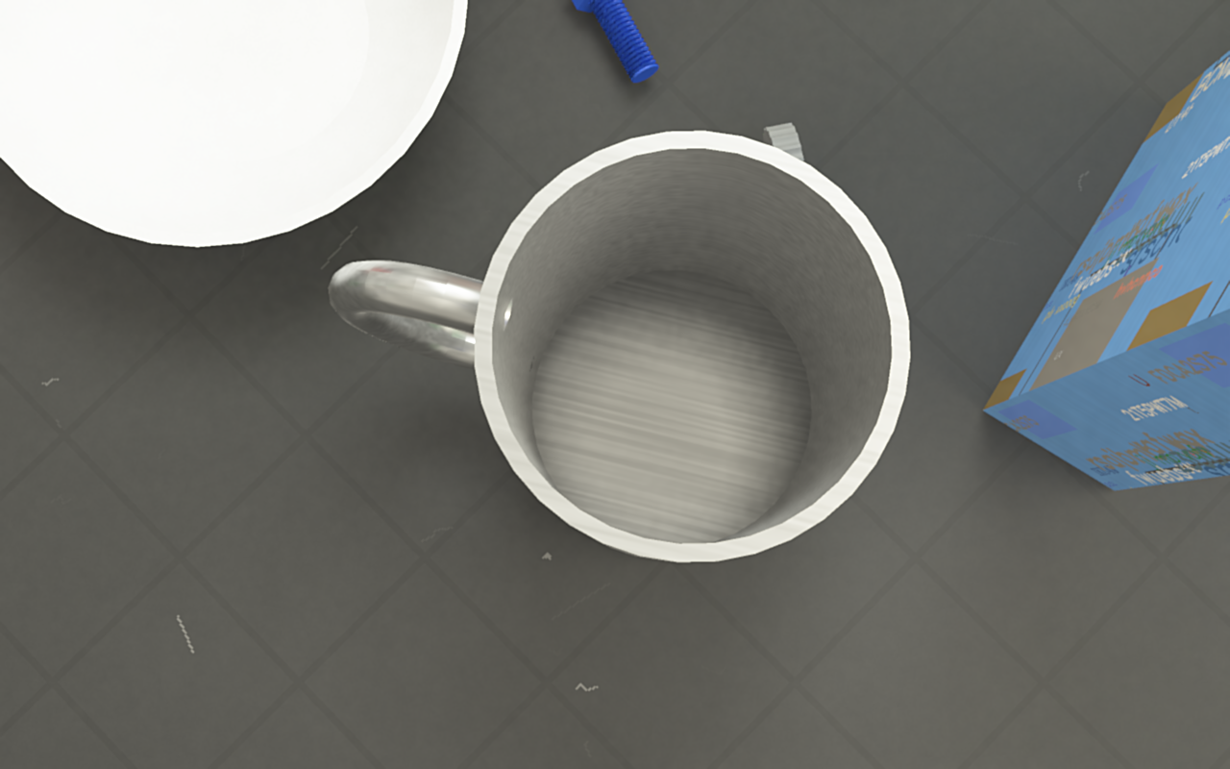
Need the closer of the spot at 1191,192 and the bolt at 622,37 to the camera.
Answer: the spot at 1191,192
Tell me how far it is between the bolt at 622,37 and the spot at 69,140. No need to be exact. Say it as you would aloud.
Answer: one hundred thirty-seven millimetres
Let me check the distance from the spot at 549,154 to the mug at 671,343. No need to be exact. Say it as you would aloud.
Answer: fifty-eight millimetres
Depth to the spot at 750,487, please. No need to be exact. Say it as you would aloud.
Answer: three hundred thirty-eight millimetres
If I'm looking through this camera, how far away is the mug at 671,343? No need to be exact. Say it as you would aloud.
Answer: three hundred forty-two millimetres
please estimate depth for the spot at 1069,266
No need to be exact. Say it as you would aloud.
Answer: three hundred forty-seven millimetres
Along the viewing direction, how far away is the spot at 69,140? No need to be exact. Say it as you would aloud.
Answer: three hundred thirty-six millimetres
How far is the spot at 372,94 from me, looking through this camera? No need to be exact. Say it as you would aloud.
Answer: three hundred forty-seven millimetres
